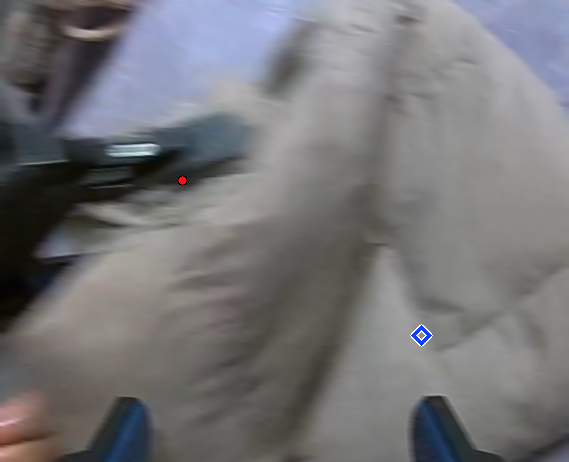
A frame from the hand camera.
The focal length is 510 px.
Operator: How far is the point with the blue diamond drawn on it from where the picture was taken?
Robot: 0.197 m, roughly.
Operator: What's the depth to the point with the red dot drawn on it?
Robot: It's 0.184 m away.
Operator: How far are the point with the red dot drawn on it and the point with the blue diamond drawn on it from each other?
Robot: 0.110 m
